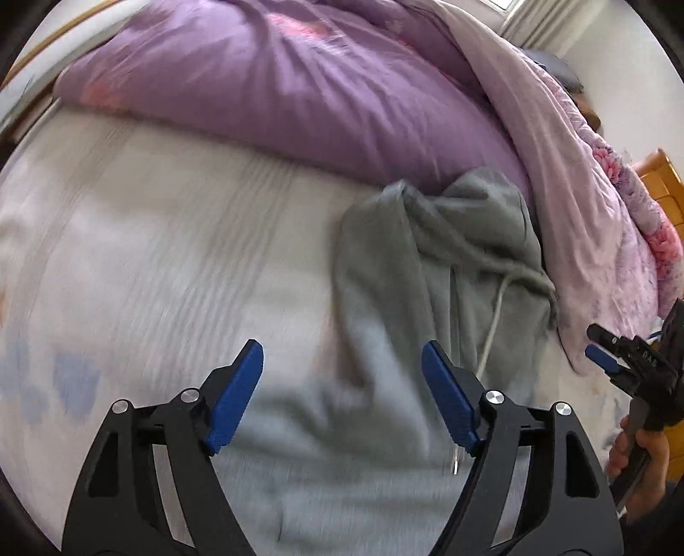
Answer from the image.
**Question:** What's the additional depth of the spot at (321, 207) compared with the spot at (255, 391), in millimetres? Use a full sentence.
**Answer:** The difference in camera distance, the spot at (321, 207) minus the spot at (255, 391), is 64 mm.

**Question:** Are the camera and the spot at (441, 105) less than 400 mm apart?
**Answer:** Yep.

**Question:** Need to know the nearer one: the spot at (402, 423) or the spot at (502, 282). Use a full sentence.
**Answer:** In the depth comparison of the spot at (402, 423) and the spot at (502, 282), the closer one is the spot at (402, 423).

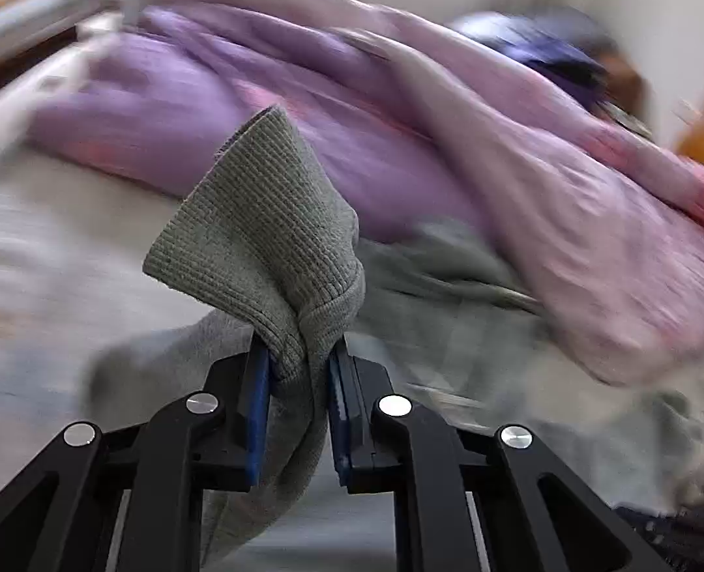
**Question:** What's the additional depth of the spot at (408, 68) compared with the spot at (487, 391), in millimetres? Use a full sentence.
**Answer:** The difference in camera distance, the spot at (408, 68) minus the spot at (487, 391), is 148 mm.

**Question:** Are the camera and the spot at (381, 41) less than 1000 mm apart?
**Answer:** Yep.

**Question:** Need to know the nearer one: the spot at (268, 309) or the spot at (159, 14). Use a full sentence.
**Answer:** In the depth comparison of the spot at (268, 309) and the spot at (159, 14), the closer one is the spot at (268, 309).

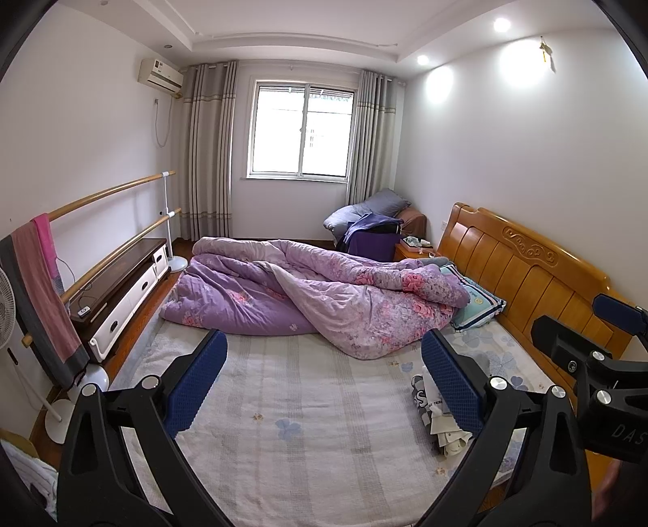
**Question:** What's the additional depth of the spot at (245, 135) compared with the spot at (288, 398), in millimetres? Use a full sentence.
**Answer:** The difference in camera distance, the spot at (245, 135) minus the spot at (288, 398), is 2103 mm.

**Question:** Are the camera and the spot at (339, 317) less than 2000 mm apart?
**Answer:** Yep.

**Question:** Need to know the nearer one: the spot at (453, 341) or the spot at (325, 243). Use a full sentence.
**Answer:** In the depth comparison of the spot at (453, 341) and the spot at (325, 243), the closer one is the spot at (453, 341).

